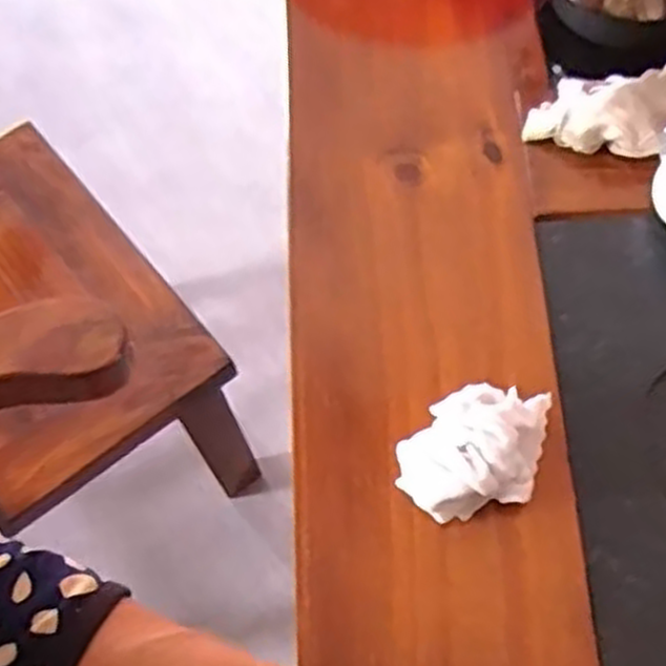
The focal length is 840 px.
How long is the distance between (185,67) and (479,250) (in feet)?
4.493

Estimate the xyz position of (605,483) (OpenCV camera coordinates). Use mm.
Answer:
(187, 103, 554)

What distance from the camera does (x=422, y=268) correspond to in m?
0.639

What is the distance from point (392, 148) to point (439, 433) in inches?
10.76

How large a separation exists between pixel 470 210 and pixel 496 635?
12.92 inches

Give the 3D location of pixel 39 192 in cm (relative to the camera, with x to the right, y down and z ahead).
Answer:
(-38.2, -17.6, 118.6)

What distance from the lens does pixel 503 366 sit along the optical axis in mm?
598

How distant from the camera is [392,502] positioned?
0.561 metres

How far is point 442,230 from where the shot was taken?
654 mm

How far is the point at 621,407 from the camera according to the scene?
0.584 meters

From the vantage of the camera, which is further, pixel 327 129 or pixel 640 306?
pixel 327 129

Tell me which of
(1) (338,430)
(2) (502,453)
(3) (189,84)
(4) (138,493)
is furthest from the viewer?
(3) (189,84)

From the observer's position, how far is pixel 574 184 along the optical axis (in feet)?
2.238

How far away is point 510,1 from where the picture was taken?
2.845 feet

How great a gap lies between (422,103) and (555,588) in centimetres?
43.1

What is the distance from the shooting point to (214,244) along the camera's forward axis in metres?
1.896

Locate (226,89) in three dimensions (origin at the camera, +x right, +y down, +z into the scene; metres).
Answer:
(-0.212, -0.487, 1.859)

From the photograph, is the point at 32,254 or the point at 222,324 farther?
the point at 222,324

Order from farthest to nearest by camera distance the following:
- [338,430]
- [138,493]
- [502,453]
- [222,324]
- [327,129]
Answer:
[222,324] > [138,493] > [327,129] > [338,430] > [502,453]

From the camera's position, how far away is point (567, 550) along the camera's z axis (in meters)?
0.529

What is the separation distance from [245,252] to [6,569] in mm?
1582

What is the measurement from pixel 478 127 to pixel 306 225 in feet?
0.543

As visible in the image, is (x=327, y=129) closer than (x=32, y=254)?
Yes
